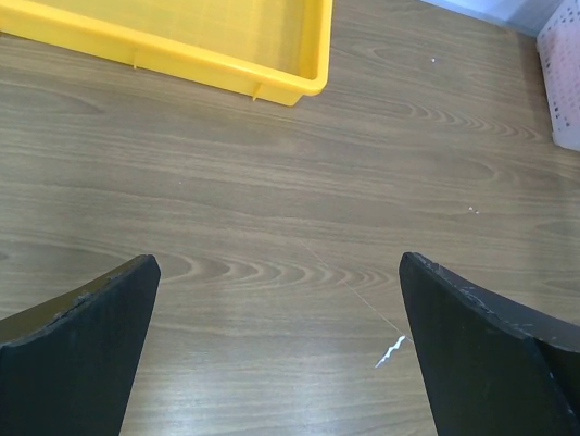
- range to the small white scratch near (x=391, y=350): 0.436 metres
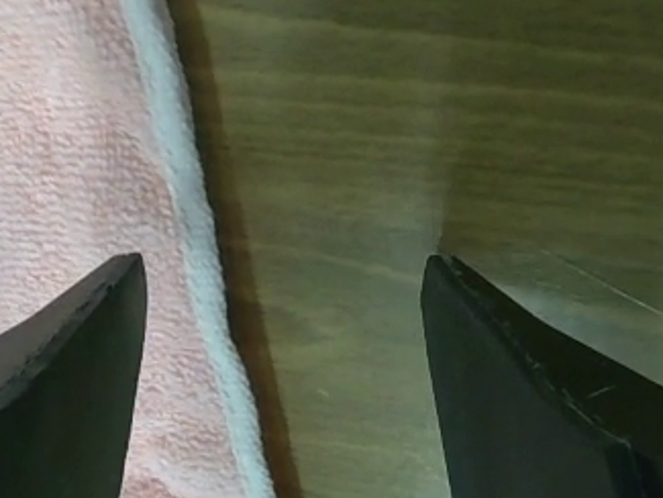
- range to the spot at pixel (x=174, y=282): 0.187 metres
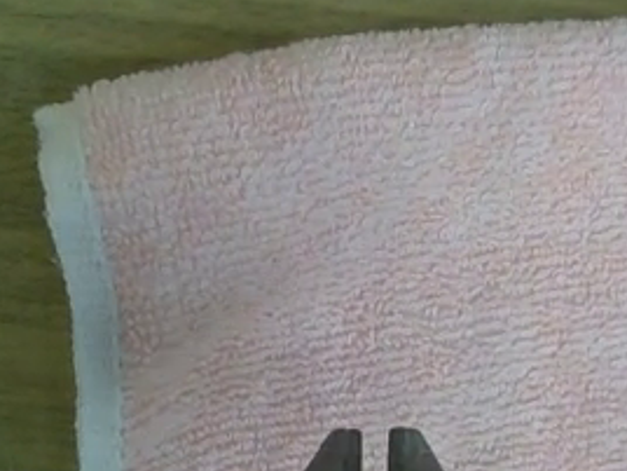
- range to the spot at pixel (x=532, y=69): 0.179 metres
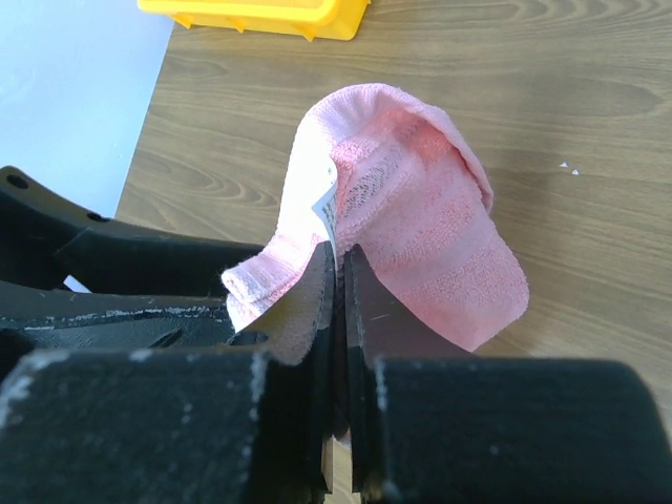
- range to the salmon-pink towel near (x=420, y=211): 0.174 metres
